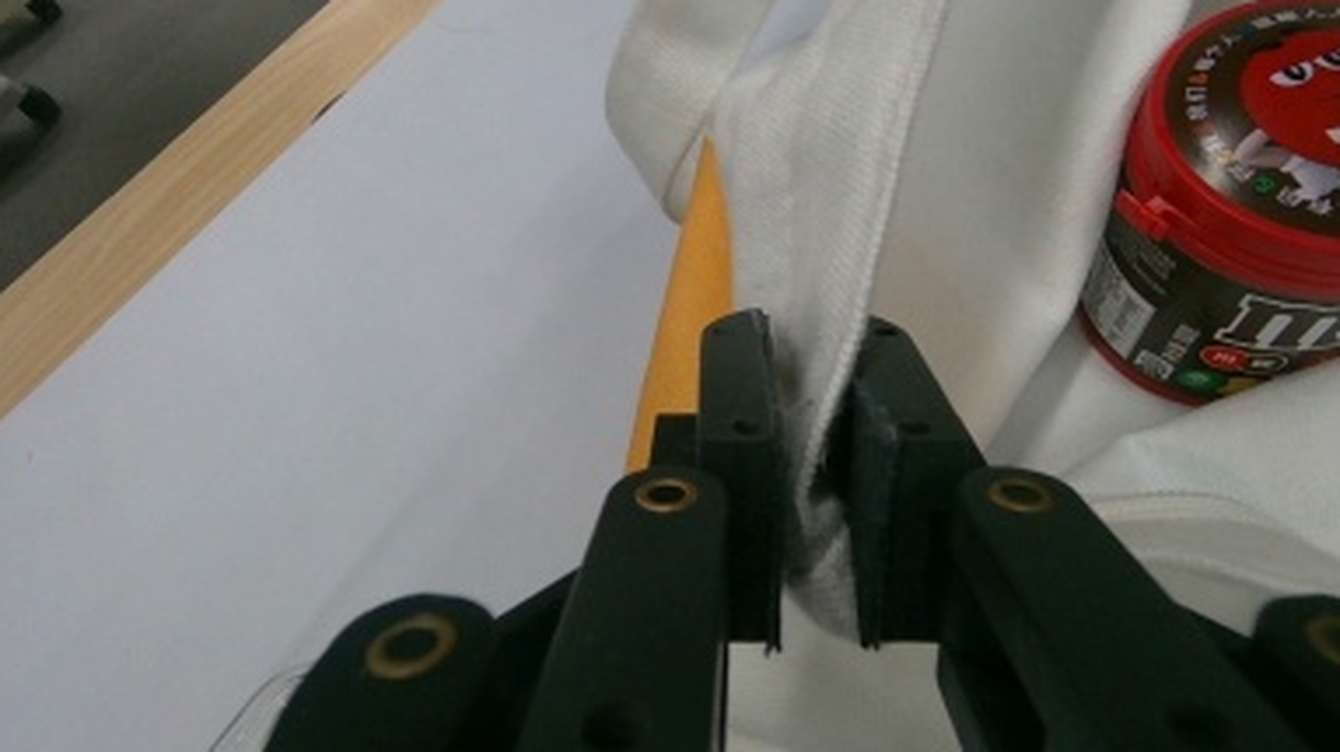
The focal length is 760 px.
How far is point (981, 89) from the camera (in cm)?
18.4
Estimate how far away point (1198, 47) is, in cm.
15.3
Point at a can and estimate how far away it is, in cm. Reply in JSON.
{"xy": [1285, 232], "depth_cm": 13.2}
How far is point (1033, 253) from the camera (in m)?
0.174
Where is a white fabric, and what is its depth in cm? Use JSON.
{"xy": [984, 166], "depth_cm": 18.1}
